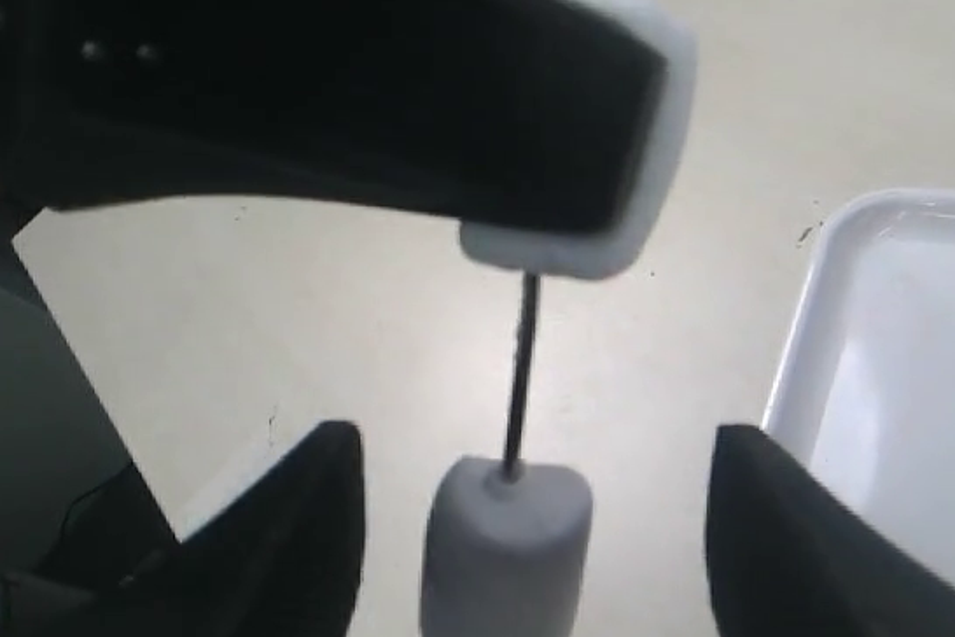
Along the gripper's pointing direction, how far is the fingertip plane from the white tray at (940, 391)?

0.173 m.

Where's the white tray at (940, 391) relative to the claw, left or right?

Right.

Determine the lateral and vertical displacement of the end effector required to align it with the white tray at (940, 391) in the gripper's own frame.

Right by 0.146 m / down by 0.085 m.

